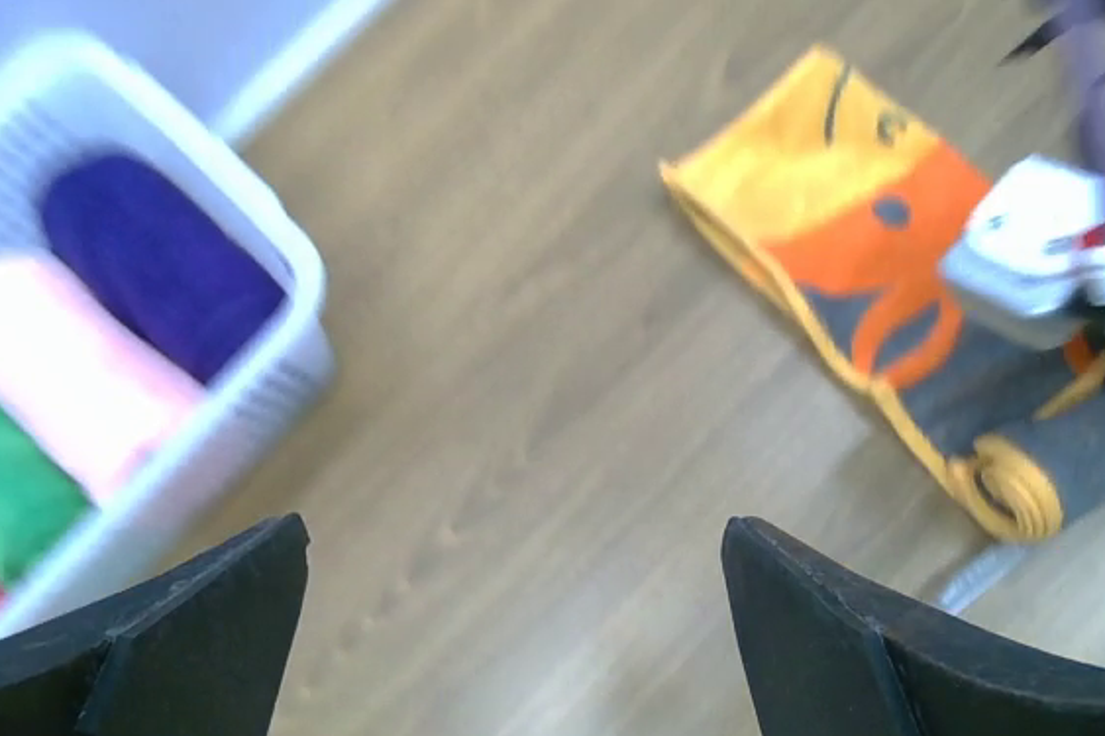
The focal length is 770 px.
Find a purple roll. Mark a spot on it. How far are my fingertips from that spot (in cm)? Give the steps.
Where the fingertips would meet: pixel (513, 530), depth: about 14.9 cm
Purple roll: pixel (152, 258), depth: about 42.4 cm
Forward = object depth - fingertip depth = 42.4 - 14.9 = 27.5 cm
Right of the fingertips: about -21.2 cm
Down from the fingertips: about -12.1 cm
Total distance = sqrt(forward^2 + right^2 + down^2) = sqrt(27.5^2 + (-21.2)^2 + (-12.1)^2) = 36.8 cm
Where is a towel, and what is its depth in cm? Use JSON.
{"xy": [827, 191], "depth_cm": 41.8}
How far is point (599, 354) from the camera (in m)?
0.425
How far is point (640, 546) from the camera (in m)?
0.391
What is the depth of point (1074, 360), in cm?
36.7
